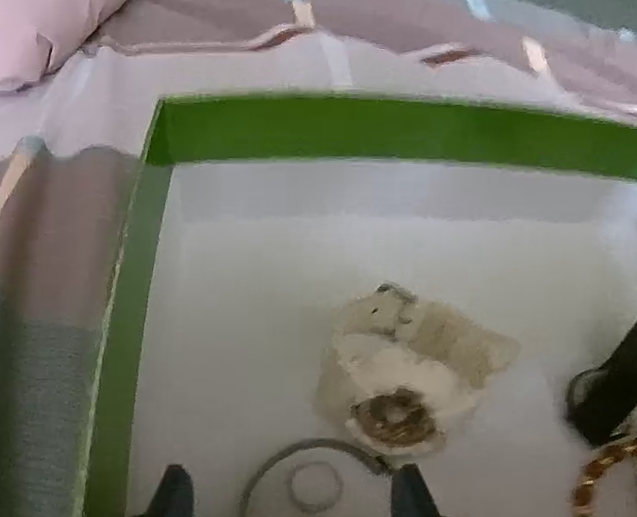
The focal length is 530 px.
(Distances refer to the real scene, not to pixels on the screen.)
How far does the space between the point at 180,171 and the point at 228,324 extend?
0.233 feet

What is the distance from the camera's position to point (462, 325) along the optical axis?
19.6 centimetres

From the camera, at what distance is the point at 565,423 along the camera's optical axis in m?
0.190

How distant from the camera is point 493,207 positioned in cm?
25.5

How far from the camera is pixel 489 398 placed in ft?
0.645

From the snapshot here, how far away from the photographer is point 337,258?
24.1cm

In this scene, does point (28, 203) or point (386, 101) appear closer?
point (386, 101)

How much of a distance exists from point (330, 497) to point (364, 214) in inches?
5.35

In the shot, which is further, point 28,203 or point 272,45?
point 272,45

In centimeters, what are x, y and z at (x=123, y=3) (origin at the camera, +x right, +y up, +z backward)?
(-18.5, 25.9, -45.6)

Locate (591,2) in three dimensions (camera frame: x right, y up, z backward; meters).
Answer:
(0.389, 0.383, -0.623)

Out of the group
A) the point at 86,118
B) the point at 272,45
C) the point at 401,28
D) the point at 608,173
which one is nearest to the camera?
the point at 608,173

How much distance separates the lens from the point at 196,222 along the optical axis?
0.816 feet

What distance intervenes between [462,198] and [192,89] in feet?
0.658

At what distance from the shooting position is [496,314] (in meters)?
0.225

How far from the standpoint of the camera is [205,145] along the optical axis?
21.8 centimetres

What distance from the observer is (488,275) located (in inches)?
9.43

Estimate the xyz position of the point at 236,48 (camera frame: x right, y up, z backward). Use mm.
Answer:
(-60, 165, -385)

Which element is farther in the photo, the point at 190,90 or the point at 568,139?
the point at 190,90

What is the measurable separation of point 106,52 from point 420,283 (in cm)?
32.2

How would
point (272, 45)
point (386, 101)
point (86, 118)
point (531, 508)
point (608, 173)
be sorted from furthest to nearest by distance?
1. point (272, 45)
2. point (86, 118)
3. point (608, 173)
4. point (386, 101)
5. point (531, 508)

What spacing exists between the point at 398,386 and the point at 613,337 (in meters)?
0.132

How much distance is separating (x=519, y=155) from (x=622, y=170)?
0.063 metres
